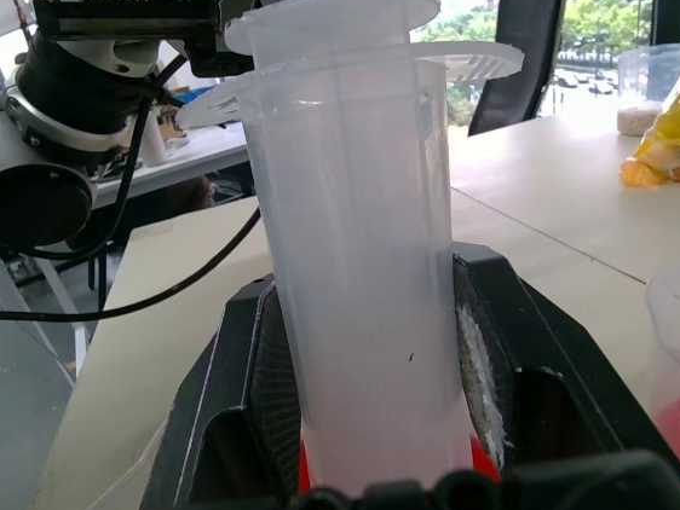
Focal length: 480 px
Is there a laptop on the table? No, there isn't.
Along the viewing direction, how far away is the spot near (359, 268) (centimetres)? about 7.7 cm
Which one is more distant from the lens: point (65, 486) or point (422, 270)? point (65, 486)
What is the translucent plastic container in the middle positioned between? It is between the two black jaws of the gripper.
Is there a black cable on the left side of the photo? Yes, there is.
